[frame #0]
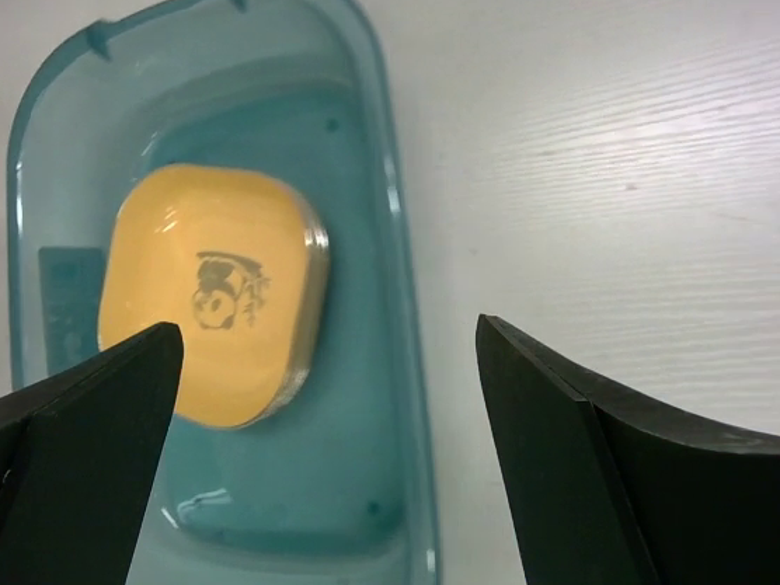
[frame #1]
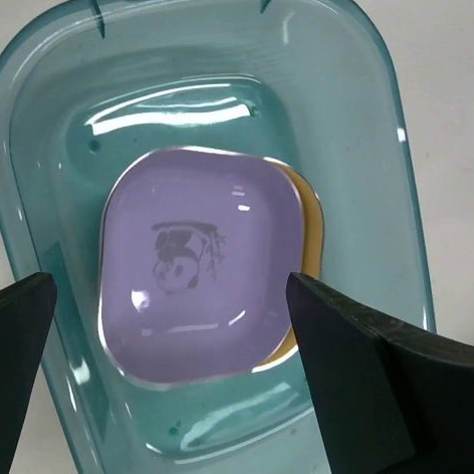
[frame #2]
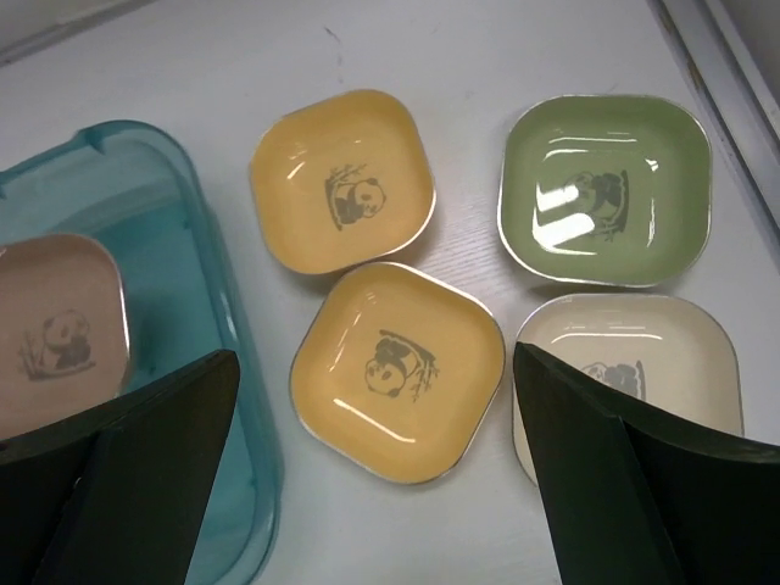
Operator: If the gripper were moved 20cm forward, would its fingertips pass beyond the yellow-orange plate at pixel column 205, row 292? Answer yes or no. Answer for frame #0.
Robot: yes
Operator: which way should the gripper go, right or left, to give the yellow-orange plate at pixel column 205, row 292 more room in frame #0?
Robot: right
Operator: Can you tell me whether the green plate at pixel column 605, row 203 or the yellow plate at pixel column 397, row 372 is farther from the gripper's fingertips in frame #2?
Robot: green plate
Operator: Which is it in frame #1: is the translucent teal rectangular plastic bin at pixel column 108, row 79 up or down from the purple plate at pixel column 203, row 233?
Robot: up
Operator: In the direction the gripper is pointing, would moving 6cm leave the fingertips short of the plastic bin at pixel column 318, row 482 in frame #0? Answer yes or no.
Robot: no
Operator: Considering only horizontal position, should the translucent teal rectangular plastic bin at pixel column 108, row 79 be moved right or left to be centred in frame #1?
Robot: right
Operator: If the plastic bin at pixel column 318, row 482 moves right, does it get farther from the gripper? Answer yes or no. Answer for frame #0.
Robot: no
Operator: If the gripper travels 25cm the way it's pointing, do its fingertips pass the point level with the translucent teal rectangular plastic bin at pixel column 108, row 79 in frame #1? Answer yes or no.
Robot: yes
